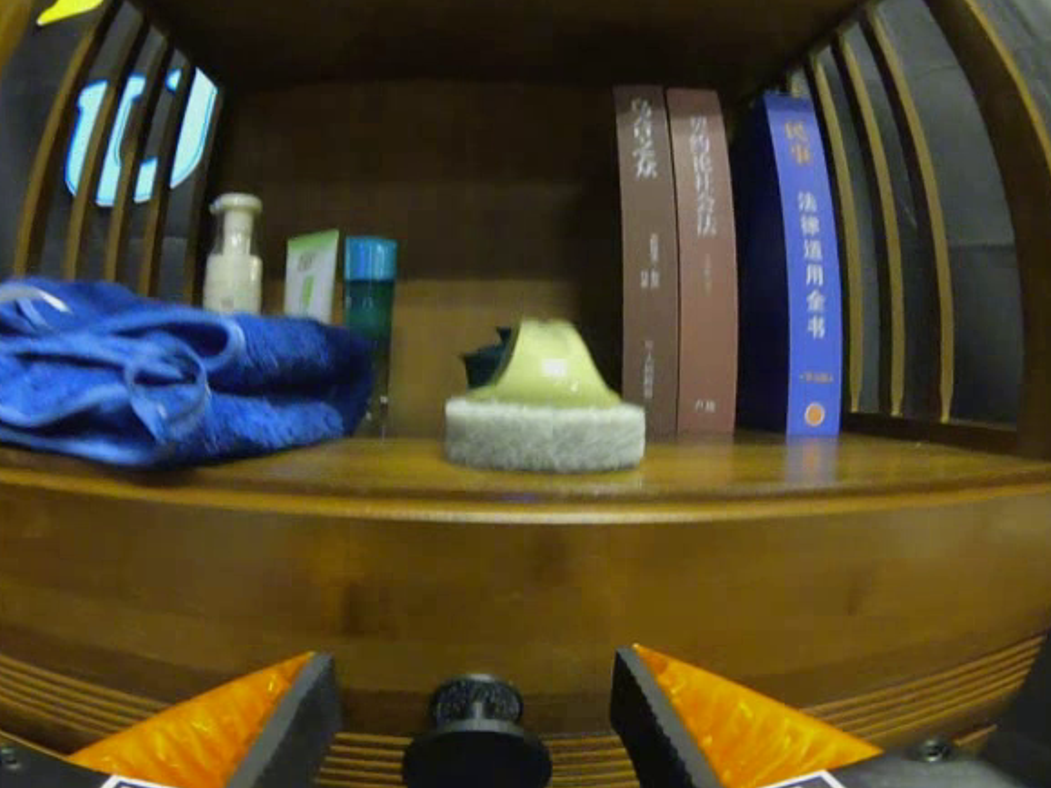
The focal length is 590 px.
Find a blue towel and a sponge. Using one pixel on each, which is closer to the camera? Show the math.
Blue towel: at (98, 374), depth ≈ 16.8 cm
Sponge: at (542, 419), depth ≈ 19.0 cm
Compare the depths: 16.8 < 19.0
Answer: blue towel
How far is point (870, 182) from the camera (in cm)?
31.3
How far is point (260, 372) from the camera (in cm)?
20.1
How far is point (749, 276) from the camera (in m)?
0.38
